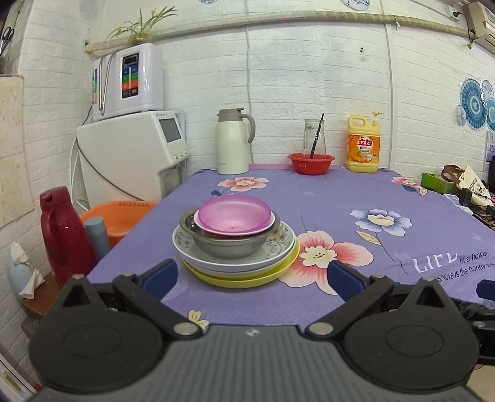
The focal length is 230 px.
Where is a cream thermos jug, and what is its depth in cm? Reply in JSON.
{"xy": [232, 143], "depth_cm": 83.8}
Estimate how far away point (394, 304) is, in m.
0.08
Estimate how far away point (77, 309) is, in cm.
5.5
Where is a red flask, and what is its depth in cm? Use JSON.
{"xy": [67, 245], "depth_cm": 36.9}
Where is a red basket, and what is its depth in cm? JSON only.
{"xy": [318, 165], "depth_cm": 80.4}
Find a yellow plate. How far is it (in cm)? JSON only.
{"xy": [282, 267], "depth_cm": 28.6}
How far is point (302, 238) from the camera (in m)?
0.40
